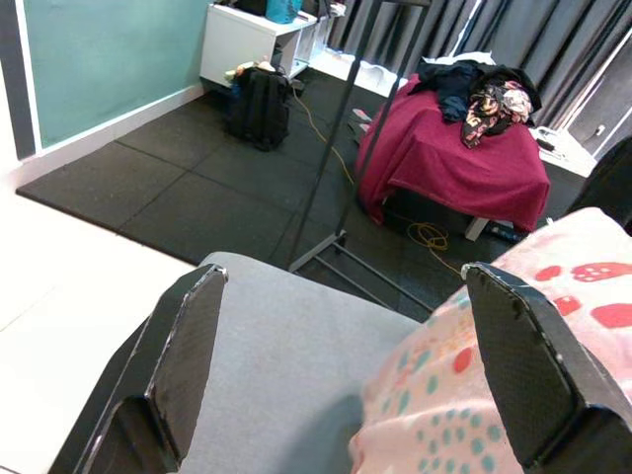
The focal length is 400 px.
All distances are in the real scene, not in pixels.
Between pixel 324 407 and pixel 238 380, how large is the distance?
0.128m

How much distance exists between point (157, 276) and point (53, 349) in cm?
32.0

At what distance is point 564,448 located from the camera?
71 mm

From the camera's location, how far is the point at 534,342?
0.259 feet

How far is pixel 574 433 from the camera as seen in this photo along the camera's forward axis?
2.69 inches

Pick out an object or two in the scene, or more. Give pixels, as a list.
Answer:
- black backpack (256,104)

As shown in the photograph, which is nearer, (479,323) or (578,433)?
(578,433)

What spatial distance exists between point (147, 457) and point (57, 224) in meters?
1.343

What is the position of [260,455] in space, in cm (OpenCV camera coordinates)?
(-7.0, 27.0, 49.6)

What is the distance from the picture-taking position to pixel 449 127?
5.057ft

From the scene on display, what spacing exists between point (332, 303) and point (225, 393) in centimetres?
27.3

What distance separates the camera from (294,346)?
2.150ft

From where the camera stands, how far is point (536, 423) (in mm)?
76

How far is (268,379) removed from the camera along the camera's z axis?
0.591 meters

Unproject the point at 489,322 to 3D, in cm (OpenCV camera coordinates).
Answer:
(4.2, 2.1, 9.9)

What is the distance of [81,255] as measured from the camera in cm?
113.4

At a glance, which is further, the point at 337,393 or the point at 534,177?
the point at 534,177
